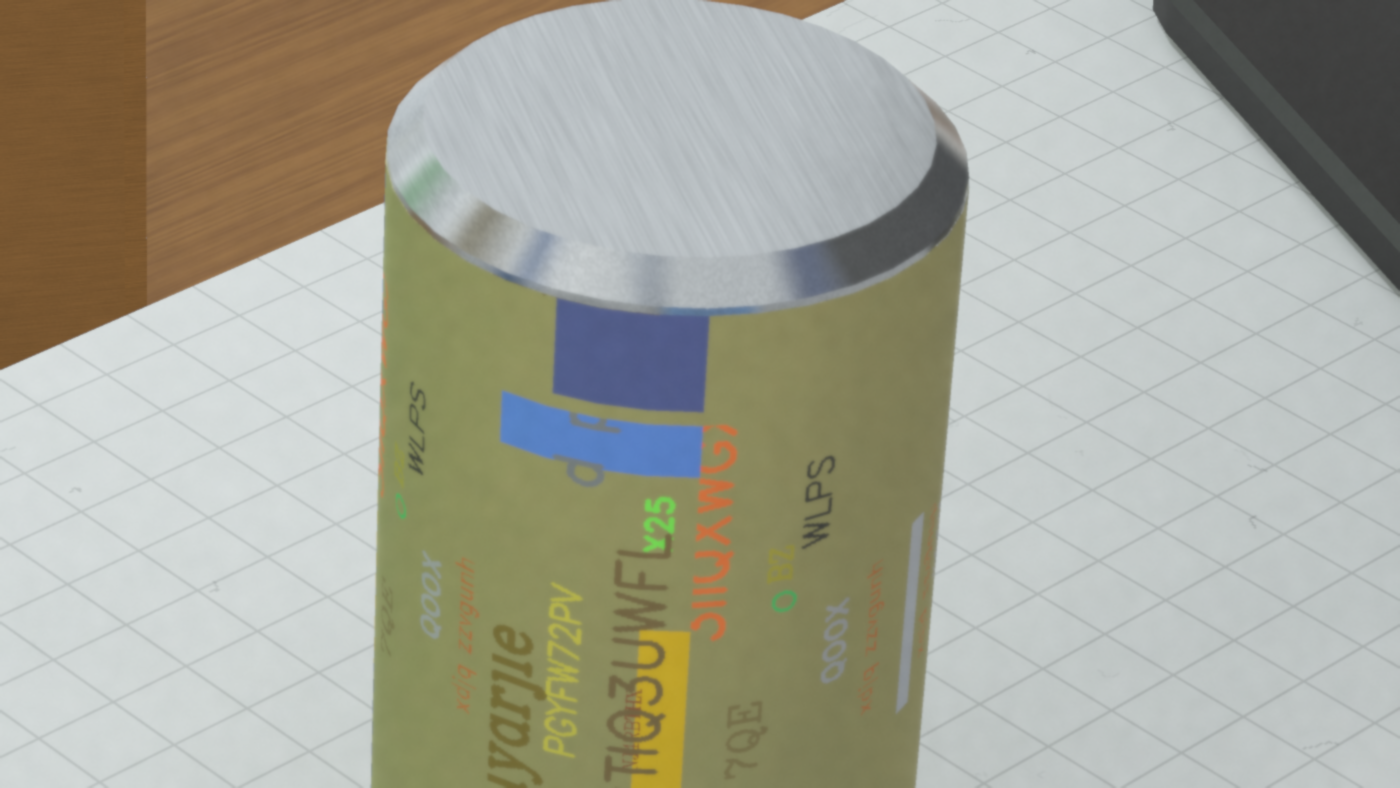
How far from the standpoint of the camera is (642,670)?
0.630 meters

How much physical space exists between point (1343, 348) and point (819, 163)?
8.69 inches

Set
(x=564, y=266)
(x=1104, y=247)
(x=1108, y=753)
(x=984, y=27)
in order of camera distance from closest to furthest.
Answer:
(x=564, y=266), (x=1108, y=753), (x=1104, y=247), (x=984, y=27)

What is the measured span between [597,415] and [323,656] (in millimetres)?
145

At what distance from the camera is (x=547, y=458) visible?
618 mm

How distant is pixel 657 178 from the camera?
2.030ft

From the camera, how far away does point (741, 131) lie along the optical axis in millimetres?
628

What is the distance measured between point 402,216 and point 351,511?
16.1 centimetres

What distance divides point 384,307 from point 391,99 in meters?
1.507

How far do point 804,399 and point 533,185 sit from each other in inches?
1.50

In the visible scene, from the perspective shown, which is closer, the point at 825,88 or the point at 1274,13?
the point at 825,88

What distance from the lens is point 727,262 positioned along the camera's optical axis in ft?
1.986

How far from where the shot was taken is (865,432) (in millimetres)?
623

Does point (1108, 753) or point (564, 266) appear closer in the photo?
point (564, 266)

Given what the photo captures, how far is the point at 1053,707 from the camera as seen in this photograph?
0.747 metres

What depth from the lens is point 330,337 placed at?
81.6cm

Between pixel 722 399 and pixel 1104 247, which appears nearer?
pixel 722 399

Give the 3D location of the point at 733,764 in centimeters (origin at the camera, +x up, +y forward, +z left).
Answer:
(-4.2, 63.9, -0.4)

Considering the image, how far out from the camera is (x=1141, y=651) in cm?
75.9

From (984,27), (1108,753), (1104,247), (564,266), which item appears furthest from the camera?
(984,27)

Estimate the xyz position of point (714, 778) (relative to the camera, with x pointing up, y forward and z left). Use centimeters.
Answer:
(-4.4, 63.9, -0.2)

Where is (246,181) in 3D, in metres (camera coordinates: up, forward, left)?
(0.079, 2.081, 0.169)

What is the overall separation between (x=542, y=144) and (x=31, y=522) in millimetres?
172
